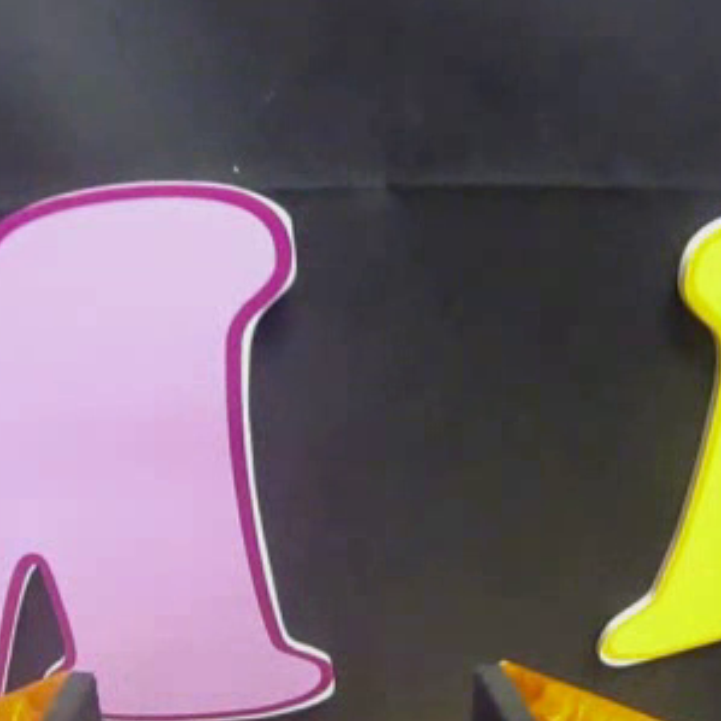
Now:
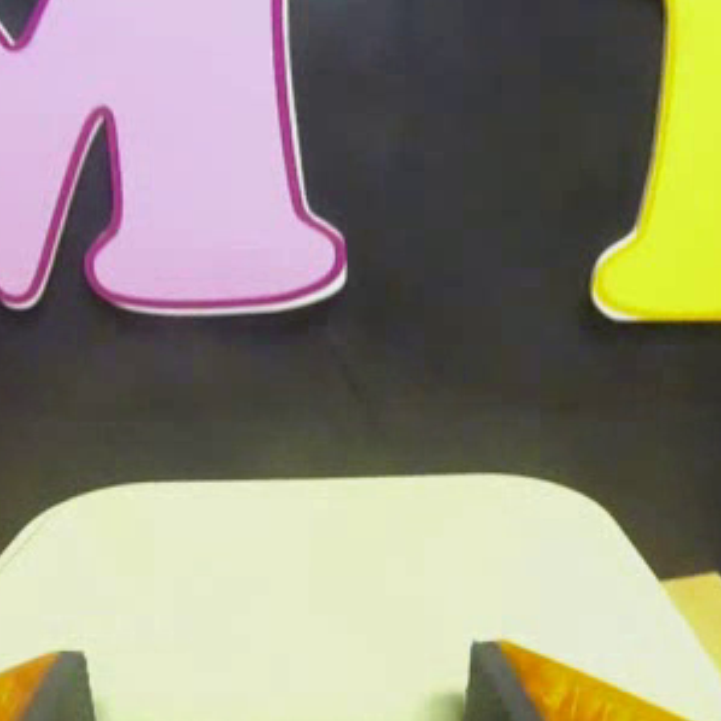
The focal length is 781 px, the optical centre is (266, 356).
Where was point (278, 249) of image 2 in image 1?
[257, 673]
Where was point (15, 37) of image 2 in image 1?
out of view
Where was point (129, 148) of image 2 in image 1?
[72, 594]
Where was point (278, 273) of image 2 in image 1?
[257, 691]
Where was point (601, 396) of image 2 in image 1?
hidden
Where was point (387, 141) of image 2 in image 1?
[378, 561]
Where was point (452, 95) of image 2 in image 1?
[457, 504]
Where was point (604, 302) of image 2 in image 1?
[610, 657]
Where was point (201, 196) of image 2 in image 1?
[164, 630]
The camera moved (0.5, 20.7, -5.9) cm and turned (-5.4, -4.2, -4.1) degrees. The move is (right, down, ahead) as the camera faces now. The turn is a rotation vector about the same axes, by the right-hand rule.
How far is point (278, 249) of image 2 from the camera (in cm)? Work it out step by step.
In image 1: (257, 673)
Lens distortion: too large to triangulate
Estimated depth ≈ 42.8 cm
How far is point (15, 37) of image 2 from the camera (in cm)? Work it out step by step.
In image 1: out of view, so can't triangulate
Estimated depth ≈ 37.3 cm
